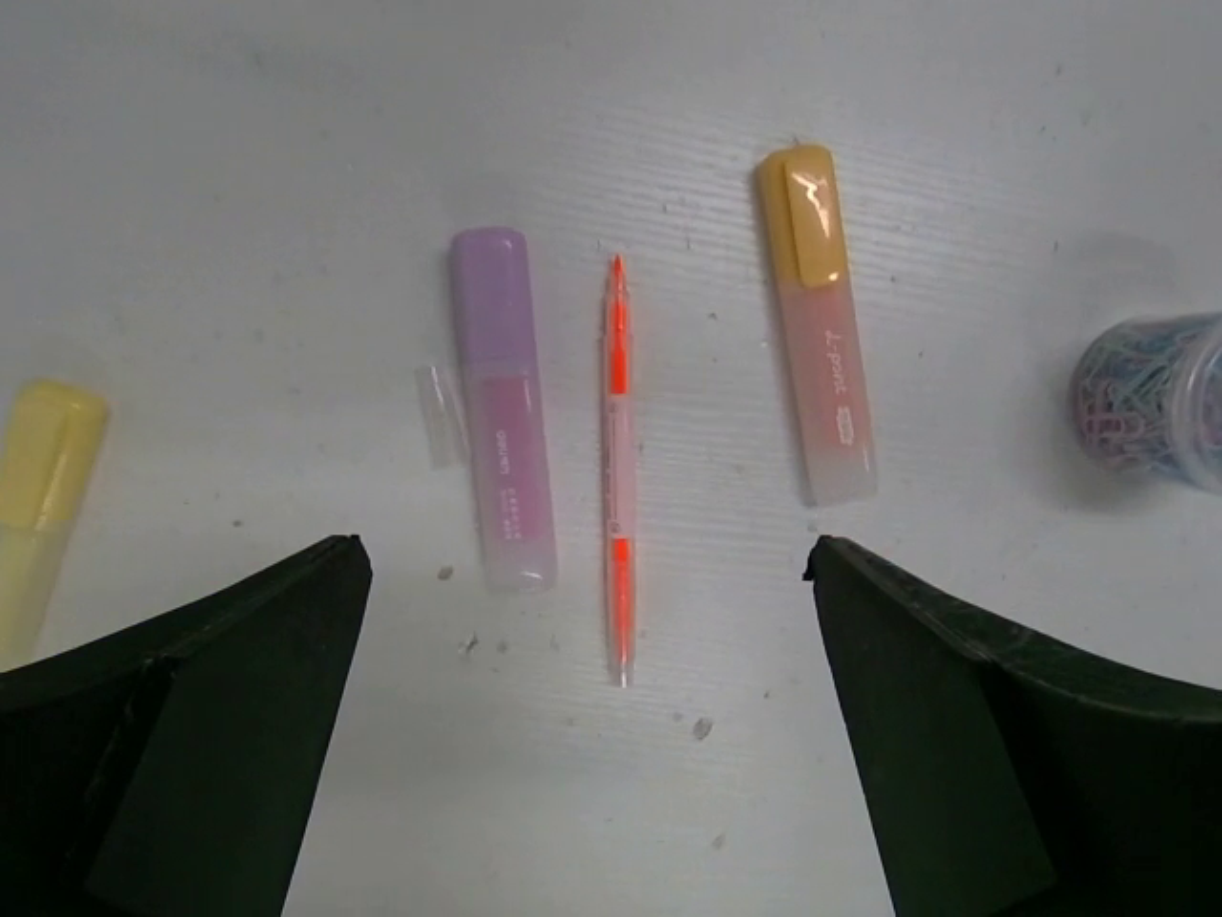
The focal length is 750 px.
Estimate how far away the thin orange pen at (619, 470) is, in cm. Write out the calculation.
Real size: about 14.8 cm
Endpoints: (619, 256), (619, 684)
Size in pixels = 684 - 256 = 428 px
Depth = focal length * real size / size in pixels = 750 * 14.8 / 428 = 25.9 cm
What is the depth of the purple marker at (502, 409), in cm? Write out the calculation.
Real size: about 11.8 cm
Endpoints: (485, 230), (520, 589)
Size in pixels = sqrt((520 - 485)^2 + (589 - 230)^2) = 361 px
Depth = focal length * real size / size in pixels = 750 * 11.8 / 361 = 24.5 cm
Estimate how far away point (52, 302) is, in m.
0.235
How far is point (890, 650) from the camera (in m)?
0.111
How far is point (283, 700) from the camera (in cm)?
11.3
